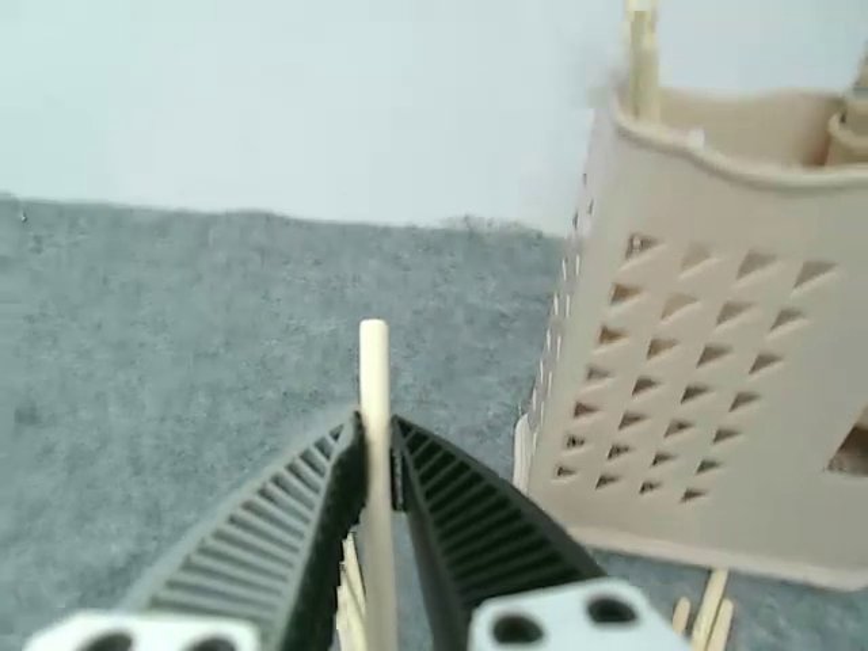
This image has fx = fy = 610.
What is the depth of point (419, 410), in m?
0.297
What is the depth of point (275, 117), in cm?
38.4
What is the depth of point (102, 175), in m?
0.404
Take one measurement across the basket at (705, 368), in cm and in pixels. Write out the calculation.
Real size ≈ 17.3 cm
Edge pixels: (683, 561), (759, 96)
Size in pixels = √((759 - 683)² + (561 - 96)²) = 471 px
